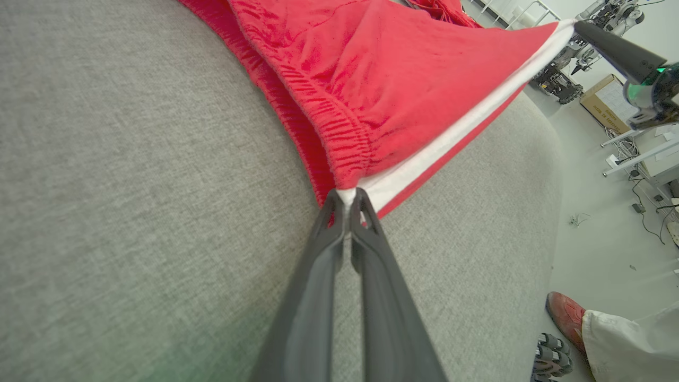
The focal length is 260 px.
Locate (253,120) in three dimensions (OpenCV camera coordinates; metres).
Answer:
(-0.041, -0.029, 0.124)

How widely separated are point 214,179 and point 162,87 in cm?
5.2

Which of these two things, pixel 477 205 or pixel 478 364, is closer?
pixel 478 364

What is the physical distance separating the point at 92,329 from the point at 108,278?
1.3 cm

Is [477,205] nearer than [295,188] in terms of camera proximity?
No

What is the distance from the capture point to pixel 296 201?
111 mm

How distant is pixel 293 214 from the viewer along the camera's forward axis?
4.22 inches

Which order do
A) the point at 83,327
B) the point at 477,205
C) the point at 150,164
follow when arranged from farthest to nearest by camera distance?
1. the point at 477,205
2. the point at 150,164
3. the point at 83,327

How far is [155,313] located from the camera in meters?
0.07

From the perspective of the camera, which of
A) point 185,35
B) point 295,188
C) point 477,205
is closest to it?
point 295,188

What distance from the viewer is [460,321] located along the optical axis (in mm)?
124

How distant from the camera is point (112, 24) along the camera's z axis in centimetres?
12.0

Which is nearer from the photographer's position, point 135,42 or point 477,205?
point 135,42

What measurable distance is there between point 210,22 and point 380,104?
0.359 ft

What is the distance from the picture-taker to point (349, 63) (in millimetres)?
175

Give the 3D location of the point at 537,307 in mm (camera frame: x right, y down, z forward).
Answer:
(128, 82, 161)

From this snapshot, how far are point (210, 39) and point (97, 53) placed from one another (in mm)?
54

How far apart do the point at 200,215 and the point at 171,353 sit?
4.2 centimetres

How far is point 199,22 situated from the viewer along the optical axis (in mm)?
147

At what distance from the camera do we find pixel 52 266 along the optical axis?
0.07 m

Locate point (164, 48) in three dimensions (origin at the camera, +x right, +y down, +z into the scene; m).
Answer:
(-0.087, -0.066, 0.125)

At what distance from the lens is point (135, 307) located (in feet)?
0.23

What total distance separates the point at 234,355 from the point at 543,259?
0.22 m
